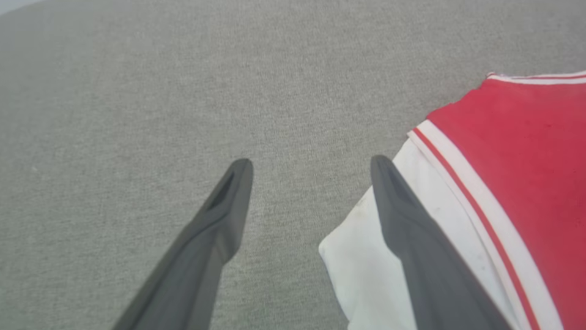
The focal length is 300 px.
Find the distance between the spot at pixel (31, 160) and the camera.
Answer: 23.8 cm
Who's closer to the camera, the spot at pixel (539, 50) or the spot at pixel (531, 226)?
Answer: the spot at pixel (531, 226)
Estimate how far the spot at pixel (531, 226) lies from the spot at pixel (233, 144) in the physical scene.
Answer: 19.2 cm
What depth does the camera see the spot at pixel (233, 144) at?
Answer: 21.9 cm
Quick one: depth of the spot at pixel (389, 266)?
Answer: 16.0 cm
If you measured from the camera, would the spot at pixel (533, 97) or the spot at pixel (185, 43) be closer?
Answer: the spot at pixel (533, 97)
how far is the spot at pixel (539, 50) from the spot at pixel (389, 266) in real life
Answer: 23.2 cm
